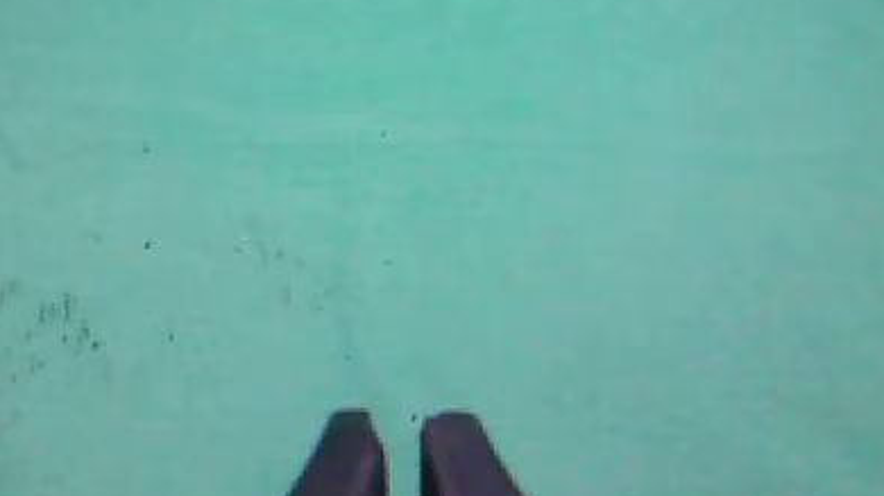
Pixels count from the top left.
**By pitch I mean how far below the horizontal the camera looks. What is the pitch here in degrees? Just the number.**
42

